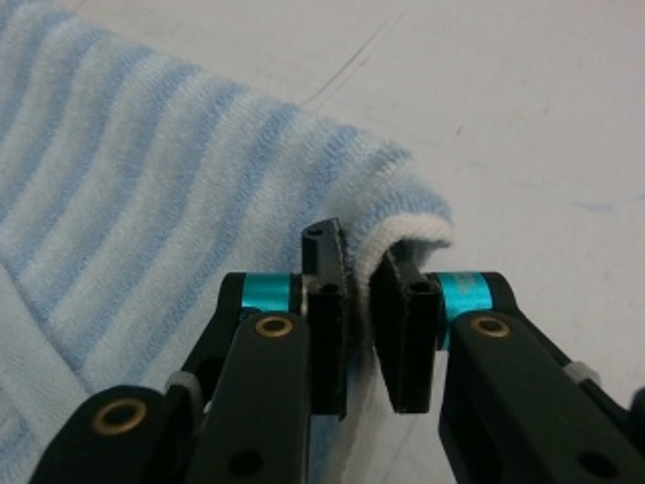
Prompt: In terms of distance from the camera, by what margin does point (228, 158) exceed point (428, 327)?
a. 43 millimeters b. 21 millimeters c. 10 millimeters
Response: a

Prompt: How far do you reckon the towel @ (132, 160) is from point (553, 132)?
a. 81 millimeters b. 163 millimeters c. 327 millimeters d. 41 millimeters
Response: b

Prompt: How far does the camera sit from the towel @ (132, 160)?
a. 62 millimeters b. 93 millimeters c. 142 millimeters
Response: c

Prompt: Say which is nearer to the lens: point (95, 47) or point (432, 97).
a. point (95, 47) b. point (432, 97)
Response: a

Prompt: How far from the camera would you say point (529, 176) is?
a. 170 millimeters b. 88 millimeters c. 327 millimeters d. 631 millimeters
Response: a

